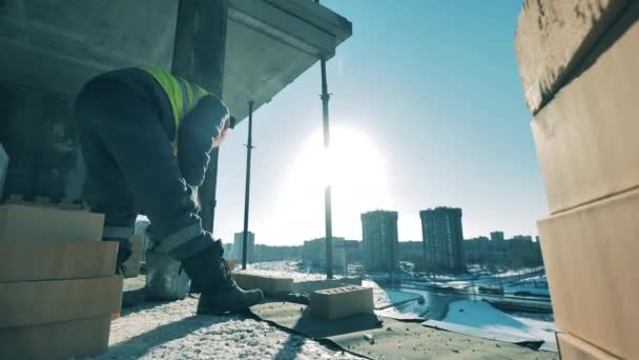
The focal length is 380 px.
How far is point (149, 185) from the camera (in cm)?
134.1
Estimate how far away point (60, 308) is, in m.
1.092
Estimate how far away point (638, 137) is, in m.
0.553
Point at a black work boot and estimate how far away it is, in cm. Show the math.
Position in the image: (218, 284)
Opposite edges: (192, 257), (244, 311)
Span in the image = sqrt((244 - 192)**2 + (311 - 257)**2) = 75 px
True span ~ 31.0 cm
Depth = focal length * true span / span in the image = 380 * 31.0 / 75 = 157.1 cm
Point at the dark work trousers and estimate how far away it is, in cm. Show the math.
Position in the image: (136, 166)
Opposite edges: (94, 80), (180, 259)
Span in the image = sqrt((180 - 94)**2 + (259 - 80)**2) = 199 px
True span ~ 73.1 cm
Depth = focal length * true span / span in the image = 380 * 73.1 / 199 = 139.6 cm
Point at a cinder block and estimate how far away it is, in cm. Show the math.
Position in the image: (342, 302)
Opposite edges: (311, 305), (372, 298)
Span in the image = sqrt((372 - 311)**2 + (305 - 298)**2) = 61 px
True span ~ 27.3 cm
Depth = focal length * true span / span in the image = 380 * 27.3 / 61 = 170.1 cm
